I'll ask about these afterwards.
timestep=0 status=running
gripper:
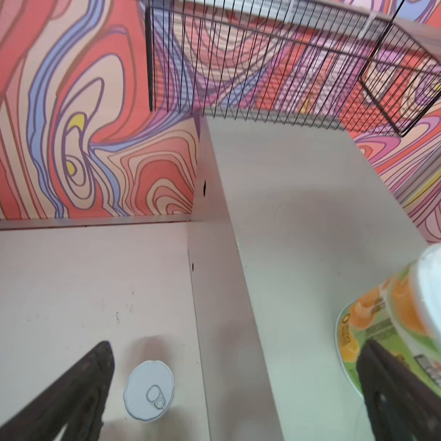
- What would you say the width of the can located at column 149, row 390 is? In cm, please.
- 7.4 cm
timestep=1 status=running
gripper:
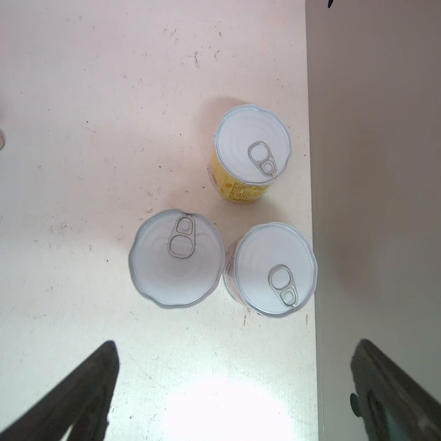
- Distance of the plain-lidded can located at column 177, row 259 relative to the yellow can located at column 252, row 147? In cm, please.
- 11.5 cm
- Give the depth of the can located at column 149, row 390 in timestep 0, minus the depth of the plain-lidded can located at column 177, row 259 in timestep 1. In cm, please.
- 17.8 cm
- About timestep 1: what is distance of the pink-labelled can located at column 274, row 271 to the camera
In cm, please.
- 20.8 cm
